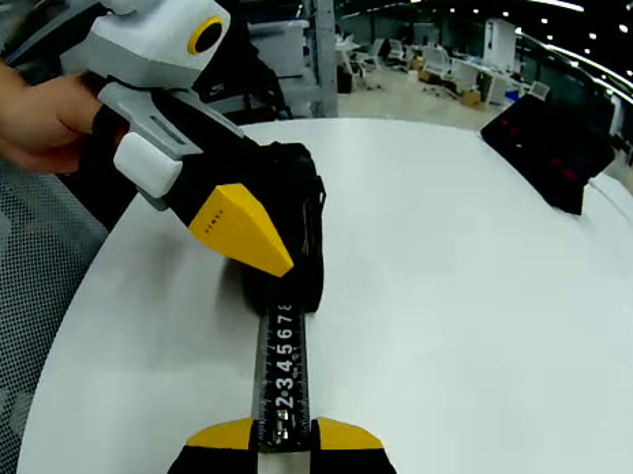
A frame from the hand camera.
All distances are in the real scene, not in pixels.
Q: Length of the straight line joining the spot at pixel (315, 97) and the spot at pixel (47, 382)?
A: About 1009 mm, straight-line.
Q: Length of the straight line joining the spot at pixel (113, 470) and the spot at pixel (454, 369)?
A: About 207 mm, straight-line.
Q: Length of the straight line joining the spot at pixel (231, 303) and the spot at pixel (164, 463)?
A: About 112 mm, straight-line.
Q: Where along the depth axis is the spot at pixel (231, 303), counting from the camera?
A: Around 181 mm.
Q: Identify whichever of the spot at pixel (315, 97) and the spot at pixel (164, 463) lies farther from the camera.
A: the spot at pixel (315, 97)
